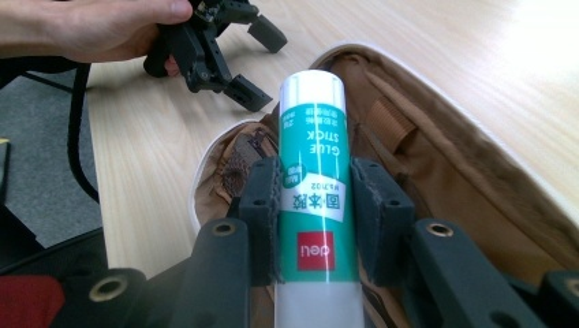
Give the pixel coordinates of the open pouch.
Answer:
(437, 170)

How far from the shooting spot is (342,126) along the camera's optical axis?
11.4 centimetres

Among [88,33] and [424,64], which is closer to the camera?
[88,33]

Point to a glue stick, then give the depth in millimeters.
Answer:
[313, 164], 96 millimeters

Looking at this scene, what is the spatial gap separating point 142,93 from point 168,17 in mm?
113

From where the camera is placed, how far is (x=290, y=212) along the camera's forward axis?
92mm

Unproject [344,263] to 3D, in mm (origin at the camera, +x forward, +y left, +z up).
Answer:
(85, -16, -29)

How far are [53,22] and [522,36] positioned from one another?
1.560 ft

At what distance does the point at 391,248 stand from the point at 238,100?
22.2 cm

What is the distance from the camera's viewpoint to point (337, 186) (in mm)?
94

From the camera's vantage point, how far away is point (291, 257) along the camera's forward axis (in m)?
0.086

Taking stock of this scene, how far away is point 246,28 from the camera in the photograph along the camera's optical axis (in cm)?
38.5

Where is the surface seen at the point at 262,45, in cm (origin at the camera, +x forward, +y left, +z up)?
(36.1, 3.2, 14.4)

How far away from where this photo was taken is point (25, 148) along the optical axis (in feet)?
3.919

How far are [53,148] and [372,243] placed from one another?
4.839 ft

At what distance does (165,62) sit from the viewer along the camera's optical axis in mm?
301

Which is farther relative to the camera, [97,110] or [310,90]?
[97,110]

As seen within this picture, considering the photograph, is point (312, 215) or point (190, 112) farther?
point (190, 112)

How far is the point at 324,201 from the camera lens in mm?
91
